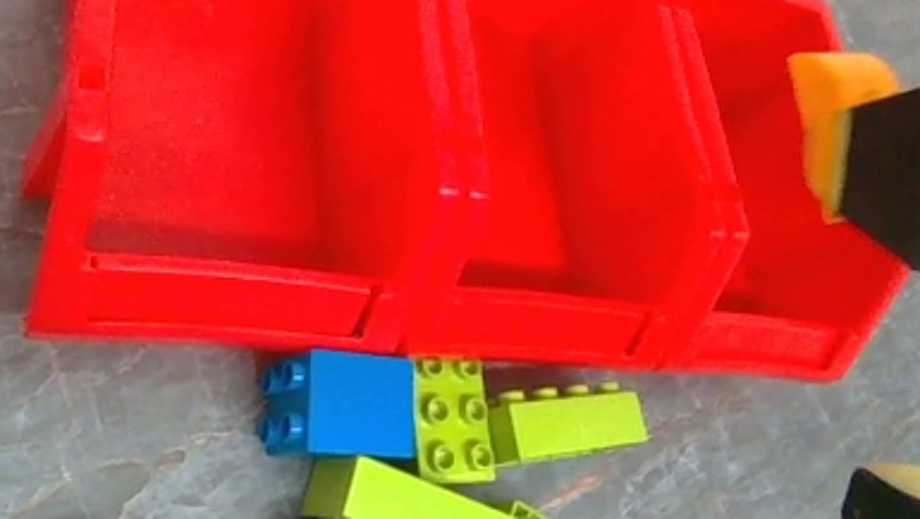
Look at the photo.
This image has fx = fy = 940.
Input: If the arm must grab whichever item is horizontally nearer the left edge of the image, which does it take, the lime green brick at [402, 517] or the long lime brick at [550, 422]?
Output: the lime green brick
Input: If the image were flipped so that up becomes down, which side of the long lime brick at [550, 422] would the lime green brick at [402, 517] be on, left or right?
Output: left
